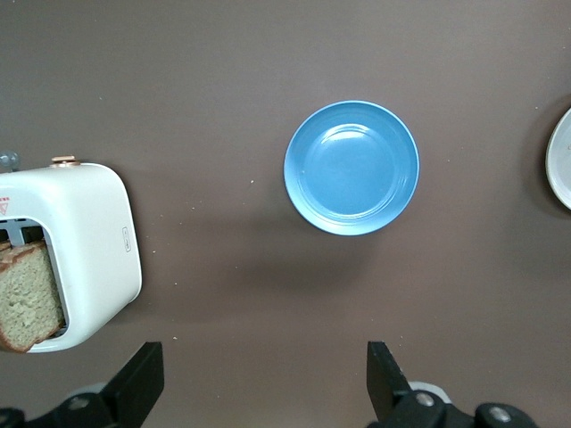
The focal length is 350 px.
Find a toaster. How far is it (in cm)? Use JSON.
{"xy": [70, 204], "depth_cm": 40.3}
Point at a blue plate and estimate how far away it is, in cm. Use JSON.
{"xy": [351, 156], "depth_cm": 52.3}
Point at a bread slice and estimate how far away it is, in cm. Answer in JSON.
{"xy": [30, 303], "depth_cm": 38.4}
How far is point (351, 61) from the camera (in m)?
0.502
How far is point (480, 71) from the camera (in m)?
0.501
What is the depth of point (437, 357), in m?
0.597
